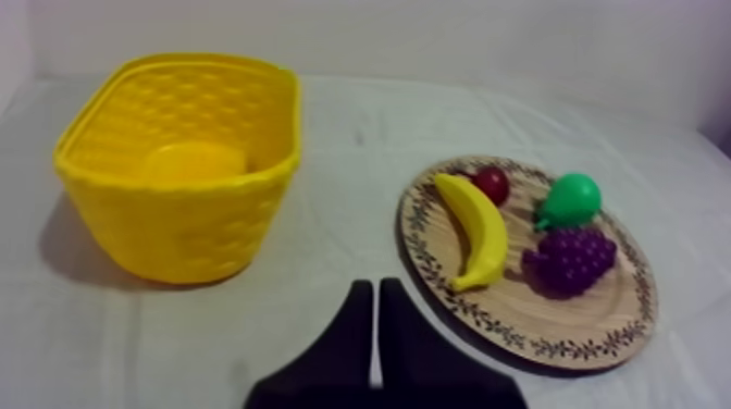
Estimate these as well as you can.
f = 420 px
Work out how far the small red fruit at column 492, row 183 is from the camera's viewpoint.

45.2 cm.

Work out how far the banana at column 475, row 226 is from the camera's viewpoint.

40.9 cm.

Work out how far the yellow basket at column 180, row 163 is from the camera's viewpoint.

42.8 cm.

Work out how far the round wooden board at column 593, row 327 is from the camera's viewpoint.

35.7 cm.

